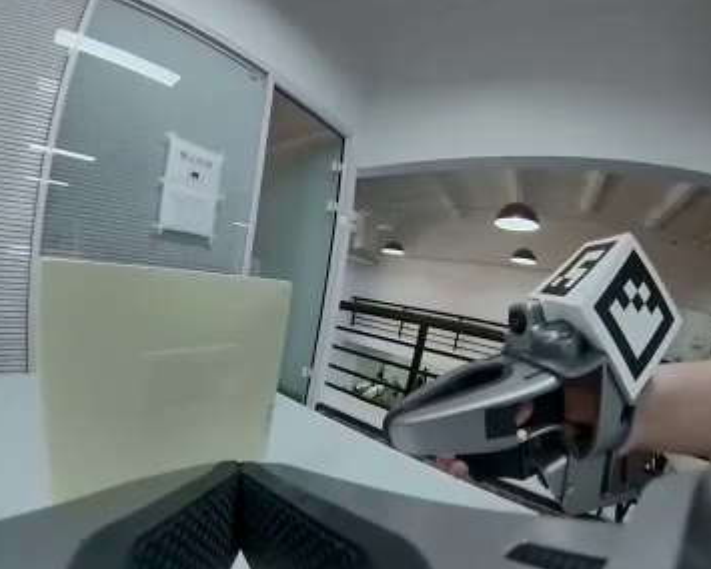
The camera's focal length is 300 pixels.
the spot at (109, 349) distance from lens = 147 mm
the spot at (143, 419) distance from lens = 172 mm
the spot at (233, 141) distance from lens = 1500 mm
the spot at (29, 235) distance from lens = 671 mm
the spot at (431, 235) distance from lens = 4371 mm
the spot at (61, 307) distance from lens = 119 mm
